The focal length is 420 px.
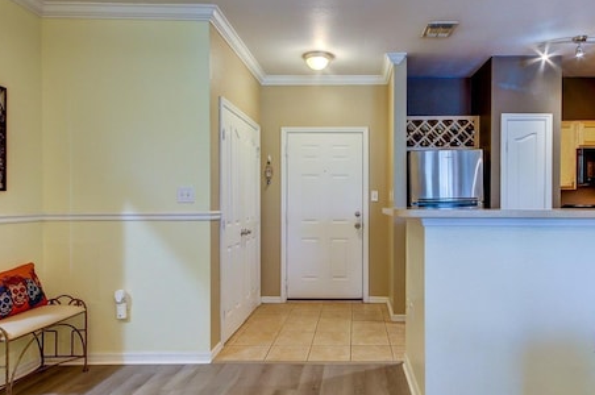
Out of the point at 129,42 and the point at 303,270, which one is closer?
the point at 129,42

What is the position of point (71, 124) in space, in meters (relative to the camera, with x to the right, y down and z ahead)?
(-1.59, -0.51, 3.24)

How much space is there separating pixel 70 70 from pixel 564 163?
15.3 ft

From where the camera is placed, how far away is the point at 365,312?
4.39m

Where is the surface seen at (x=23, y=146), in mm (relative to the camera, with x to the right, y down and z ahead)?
(-1830, -336, 3098)

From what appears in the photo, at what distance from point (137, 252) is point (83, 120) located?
1.01 metres

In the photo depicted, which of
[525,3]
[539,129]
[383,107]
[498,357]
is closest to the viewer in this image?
[498,357]

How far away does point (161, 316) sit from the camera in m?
3.18

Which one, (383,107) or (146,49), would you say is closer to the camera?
(146,49)

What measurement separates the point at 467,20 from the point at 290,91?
7.30 ft

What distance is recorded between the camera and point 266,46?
3.91m

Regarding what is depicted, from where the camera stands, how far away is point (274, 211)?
4966mm

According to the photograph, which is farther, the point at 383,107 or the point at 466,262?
the point at 383,107

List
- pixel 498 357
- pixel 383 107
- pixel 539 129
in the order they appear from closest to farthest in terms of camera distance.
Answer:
pixel 498 357 → pixel 539 129 → pixel 383 107

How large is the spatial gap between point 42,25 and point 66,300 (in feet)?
6.43

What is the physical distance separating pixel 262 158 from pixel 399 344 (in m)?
2.56

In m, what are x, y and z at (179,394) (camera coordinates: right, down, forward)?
(-0.71, 1.20, 2.64)

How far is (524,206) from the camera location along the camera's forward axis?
13.0 feet

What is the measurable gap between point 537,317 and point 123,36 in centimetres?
326

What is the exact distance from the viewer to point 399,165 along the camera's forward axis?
3.99 meters

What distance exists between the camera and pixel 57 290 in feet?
10.6

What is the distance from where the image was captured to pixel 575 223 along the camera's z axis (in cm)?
202

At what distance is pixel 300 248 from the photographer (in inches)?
195
